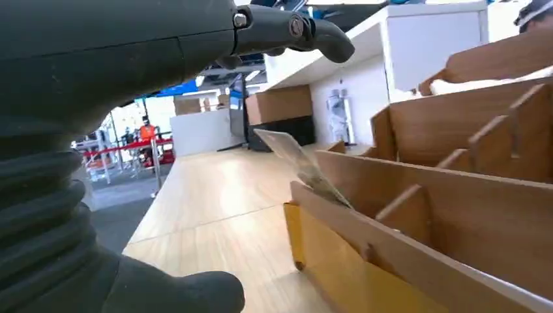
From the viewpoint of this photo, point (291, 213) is 7.6 in away.
